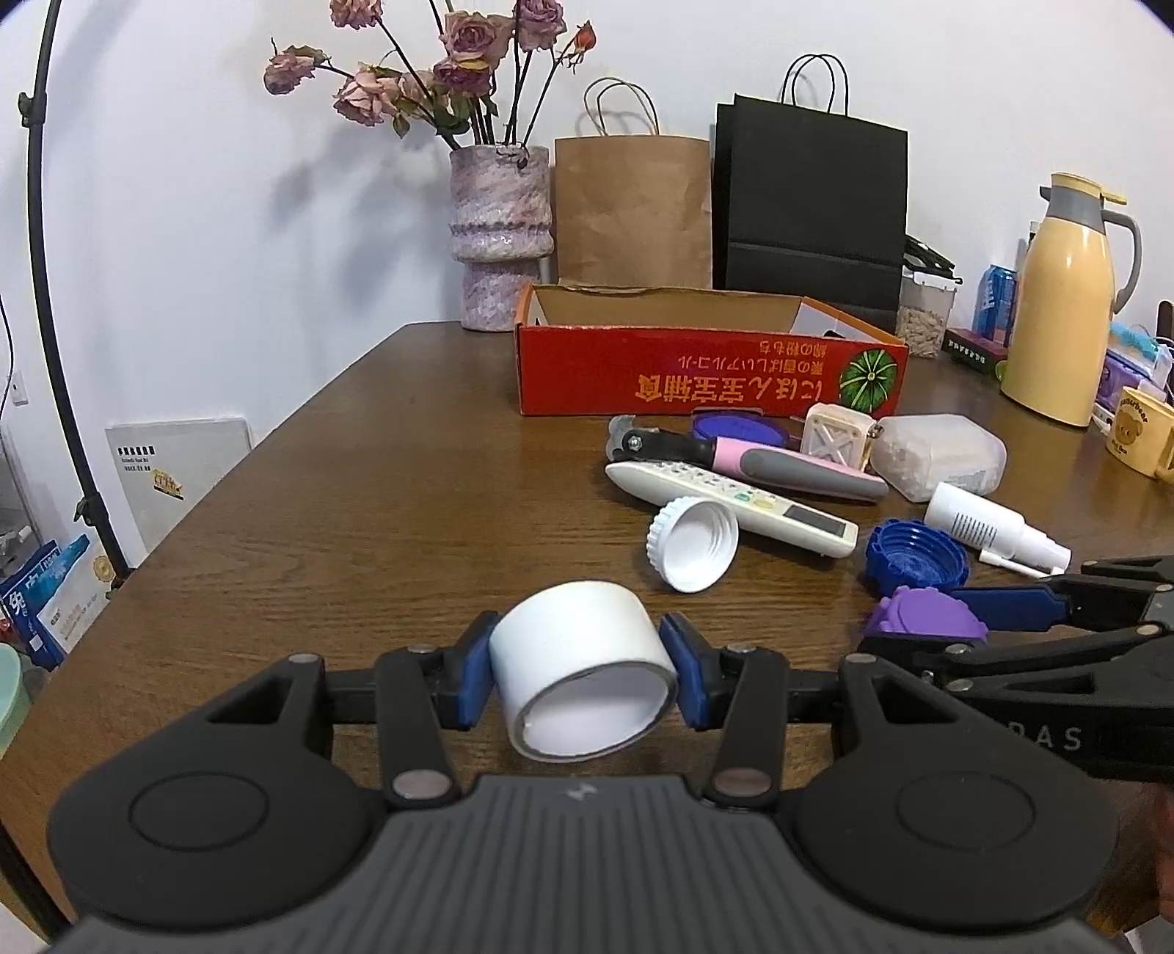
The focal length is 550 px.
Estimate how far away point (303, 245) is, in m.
0.705
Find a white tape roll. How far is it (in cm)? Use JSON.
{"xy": [580, 646], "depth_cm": 11.4}
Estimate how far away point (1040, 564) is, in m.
0.225
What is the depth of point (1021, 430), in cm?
44.3
